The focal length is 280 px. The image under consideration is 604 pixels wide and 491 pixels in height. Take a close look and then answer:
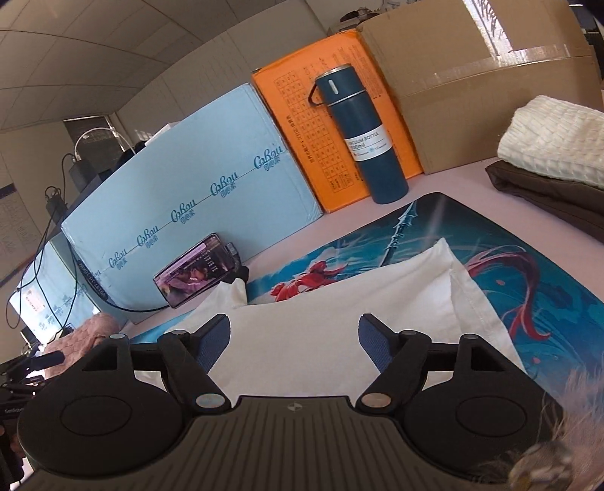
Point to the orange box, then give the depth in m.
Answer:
(321, 125), 0.443 m

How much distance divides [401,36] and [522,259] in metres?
0.359

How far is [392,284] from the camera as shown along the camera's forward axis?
0.254 m

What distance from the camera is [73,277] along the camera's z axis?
501 millimetres

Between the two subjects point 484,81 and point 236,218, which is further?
point 236,218

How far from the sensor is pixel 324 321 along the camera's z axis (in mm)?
261

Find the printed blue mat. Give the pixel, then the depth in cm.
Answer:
(528, 264), 18.1 cm

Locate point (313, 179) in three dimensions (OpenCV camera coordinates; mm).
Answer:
(37, -127, 490)

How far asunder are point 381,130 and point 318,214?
19.7cm

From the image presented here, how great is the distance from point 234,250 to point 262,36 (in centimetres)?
409.1

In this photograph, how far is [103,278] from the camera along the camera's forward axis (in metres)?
0.496

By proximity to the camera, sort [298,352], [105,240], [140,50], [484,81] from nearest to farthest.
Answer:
[298,352], [484,81], [105,240], [140,50]

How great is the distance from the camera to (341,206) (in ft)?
1.664

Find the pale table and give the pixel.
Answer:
(453, 181)

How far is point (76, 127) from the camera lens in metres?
2.744

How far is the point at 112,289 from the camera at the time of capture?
50.8 cm

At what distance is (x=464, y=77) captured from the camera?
1.020ft

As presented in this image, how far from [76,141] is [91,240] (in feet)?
11.810

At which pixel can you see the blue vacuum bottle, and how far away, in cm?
(362, 136), 38.1 cm

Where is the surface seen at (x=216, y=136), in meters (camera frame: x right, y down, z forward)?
(-0.128, -0.194, 0.437)

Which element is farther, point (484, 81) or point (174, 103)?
point (174, 103)
